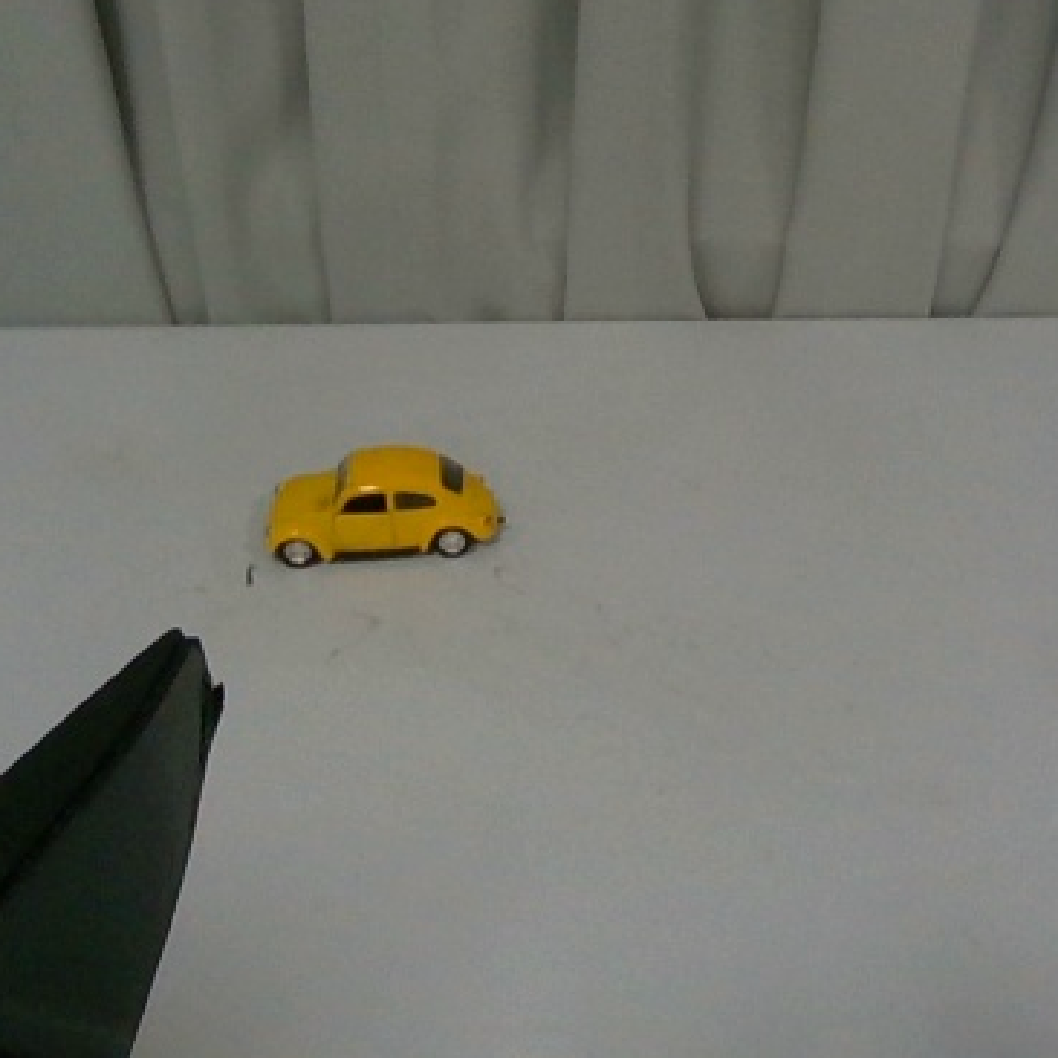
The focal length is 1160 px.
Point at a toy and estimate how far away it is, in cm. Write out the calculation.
Location: (397, 498)
Edge pixels: (270, 510), (493, 497)
Size in the image = √((493 - 270)² + (510 - 497)²) = 223 px
True size ≈ 9.5 cm
Depth = focal length × true size / size in the image = 1160 × 9.5 / 223 = 49.4 cm
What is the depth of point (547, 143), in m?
0.621
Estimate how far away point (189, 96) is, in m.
0.591
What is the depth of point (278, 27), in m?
0.586
